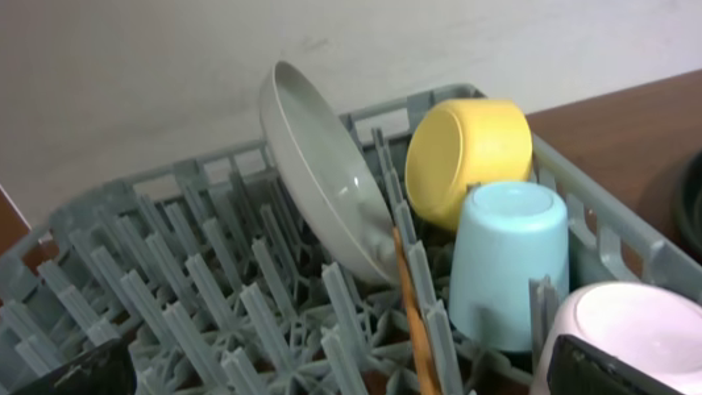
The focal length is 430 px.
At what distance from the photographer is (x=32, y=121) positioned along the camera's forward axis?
0.594 metres

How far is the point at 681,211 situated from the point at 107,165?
688mm

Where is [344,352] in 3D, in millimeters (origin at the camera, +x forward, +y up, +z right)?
(216, -79, -4)

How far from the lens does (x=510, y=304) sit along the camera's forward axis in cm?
24.6

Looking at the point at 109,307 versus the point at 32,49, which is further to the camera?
the point at 32,49

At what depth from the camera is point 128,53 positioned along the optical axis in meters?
0.556

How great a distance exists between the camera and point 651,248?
0.198 meters

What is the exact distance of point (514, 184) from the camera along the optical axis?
0.257 meters

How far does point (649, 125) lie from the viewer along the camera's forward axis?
496 millimetres

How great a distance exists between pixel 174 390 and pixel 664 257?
0.322 m

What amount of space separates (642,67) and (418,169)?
431mm

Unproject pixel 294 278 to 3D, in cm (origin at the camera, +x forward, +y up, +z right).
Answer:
(38.6, -7.4, -5.2)

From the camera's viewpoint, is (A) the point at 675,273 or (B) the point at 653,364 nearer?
(B) the point at 653,364

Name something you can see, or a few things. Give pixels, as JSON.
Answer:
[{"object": "plate", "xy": [324, 169]}]

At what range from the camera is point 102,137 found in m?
0.607

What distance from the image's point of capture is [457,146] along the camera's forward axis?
0.316 m

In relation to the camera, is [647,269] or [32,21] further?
[32,21]

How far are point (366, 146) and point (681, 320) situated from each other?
370 mm
